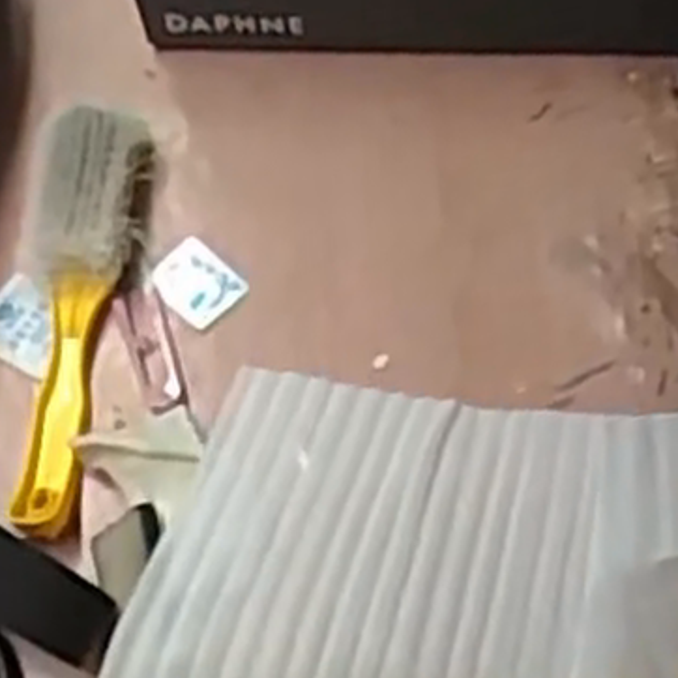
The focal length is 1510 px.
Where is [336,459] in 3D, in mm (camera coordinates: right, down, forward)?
(-1, 49, 614)

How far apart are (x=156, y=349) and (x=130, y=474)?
8.0cm

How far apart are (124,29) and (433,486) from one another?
1.198 feet

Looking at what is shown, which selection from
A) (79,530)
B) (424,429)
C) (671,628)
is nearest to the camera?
(671,628)

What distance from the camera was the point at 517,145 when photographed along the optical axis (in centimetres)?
78.9

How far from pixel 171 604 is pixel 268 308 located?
206mm

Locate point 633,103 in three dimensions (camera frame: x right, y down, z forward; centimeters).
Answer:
(15.5, -12.3, 79.0)

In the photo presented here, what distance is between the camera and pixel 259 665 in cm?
57.3

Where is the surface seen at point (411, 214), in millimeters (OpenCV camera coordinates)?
(37, -63, 771)

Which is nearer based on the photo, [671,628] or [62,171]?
[671,628]

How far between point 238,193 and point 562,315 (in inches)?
7.10

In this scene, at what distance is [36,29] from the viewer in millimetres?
861

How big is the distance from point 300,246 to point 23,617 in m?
0.234

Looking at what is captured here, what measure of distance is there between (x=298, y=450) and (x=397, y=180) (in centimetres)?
20.8

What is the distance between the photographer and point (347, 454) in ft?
2.017

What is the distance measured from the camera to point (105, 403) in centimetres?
74.3

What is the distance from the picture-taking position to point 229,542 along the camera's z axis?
0.608 m

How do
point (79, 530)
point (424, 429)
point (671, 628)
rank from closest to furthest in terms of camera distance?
point (671, 628)
point (424, 429)
point (79, 530)

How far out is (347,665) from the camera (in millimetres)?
569

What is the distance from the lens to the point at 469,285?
75.6 centimetres

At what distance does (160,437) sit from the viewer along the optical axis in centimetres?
71.9

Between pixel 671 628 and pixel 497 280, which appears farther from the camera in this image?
pixel 497 280
